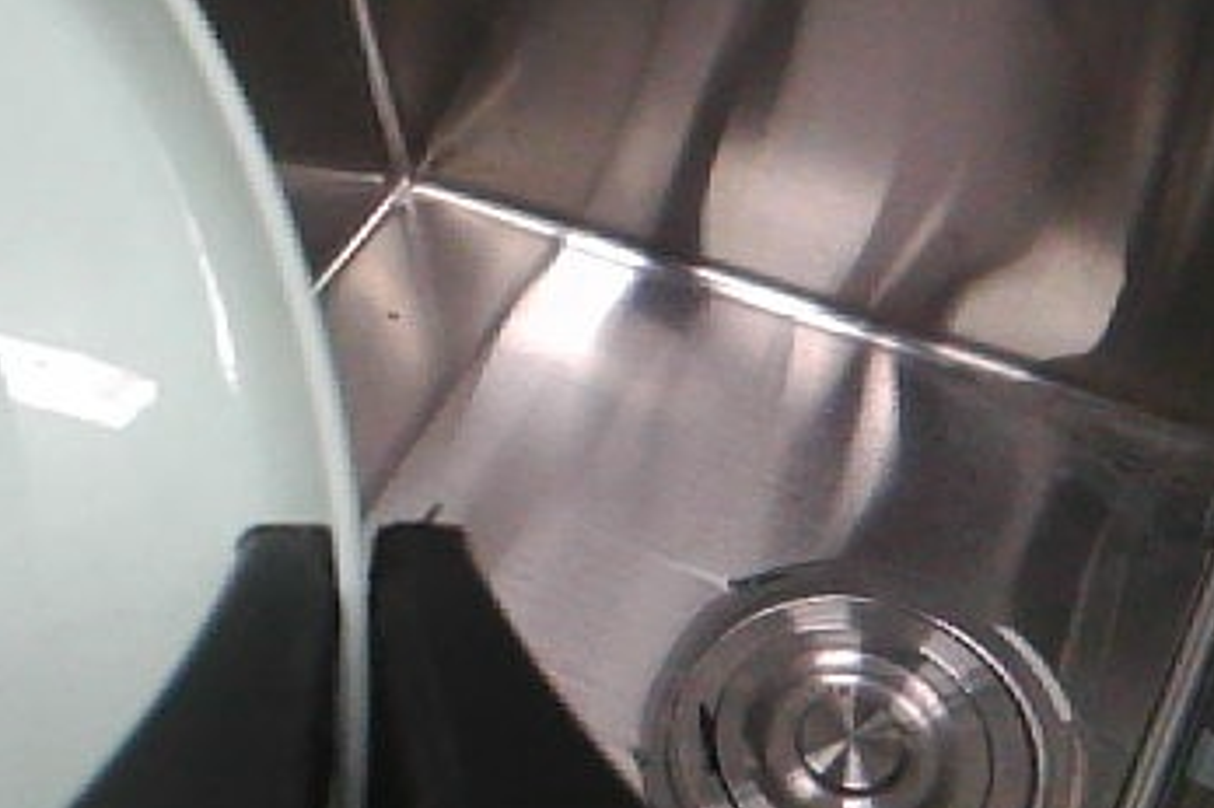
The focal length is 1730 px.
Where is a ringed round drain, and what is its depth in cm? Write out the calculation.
Pixel: (844, 746)
Opposite edges: (658, 728), (1040, 776)
Size in pixels = sqrt((1040 - 658)**2 + (776 - 728)**2) = 385 px
Real size ~ 11.8 cm
Distance = focal length * real size / size in pixels = 1730 * 11.8 / 385 = 53.0 cm
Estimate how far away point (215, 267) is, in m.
0.145
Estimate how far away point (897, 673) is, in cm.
57.7
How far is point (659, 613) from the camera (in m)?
0.611
